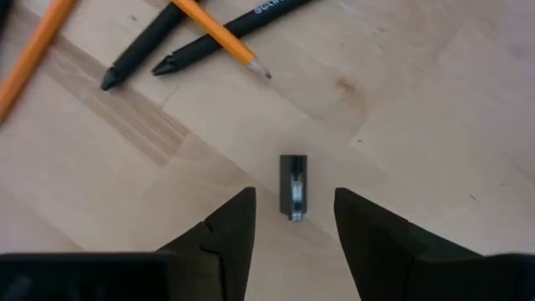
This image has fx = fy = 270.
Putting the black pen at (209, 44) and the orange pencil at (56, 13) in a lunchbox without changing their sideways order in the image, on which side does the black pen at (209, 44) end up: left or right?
right
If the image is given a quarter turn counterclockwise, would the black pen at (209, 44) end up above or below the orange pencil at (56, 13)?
above
